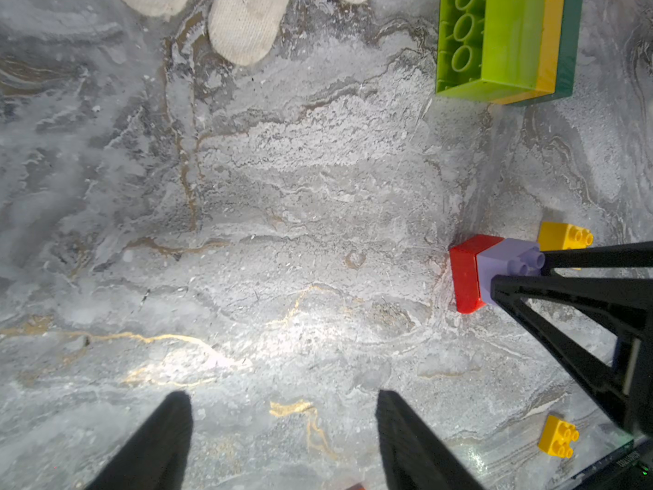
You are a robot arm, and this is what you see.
* **TCP centering move for the lime-yellow-green block at (x=491, y=3):** 11 centimeters to the right / 12 centimeters up
* **L/R of the red lego brick at (x=463, y=254) w.r.t. gripper:** right
* **remaining TCP advance to the red lego brick at (x=463, y=254):** 12 centimeters
* **remaining stroke from the jaw tips to the lime-yellow-green block at (x=491, y=3):** 14 centimeters
